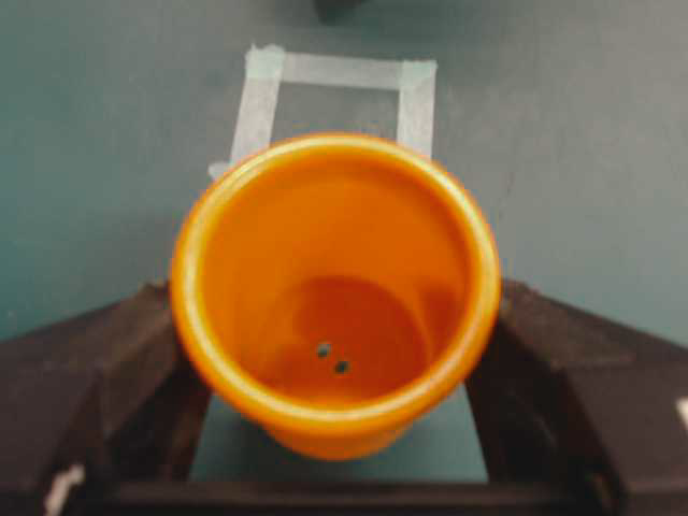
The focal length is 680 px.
From the lens, point (358, 419) is about 0.103 m away.
Point (260, 478) has a depth from the camera of 0.164 m.
In the comparison between point (519, 190) and point (524, 444), the closer to the camera is point (524, 444).
Point (468, 162) and point (270, 414) differ in depth, and the closer of them is point (270, 414).
The depth at point (543, 42) is 0.234 m.
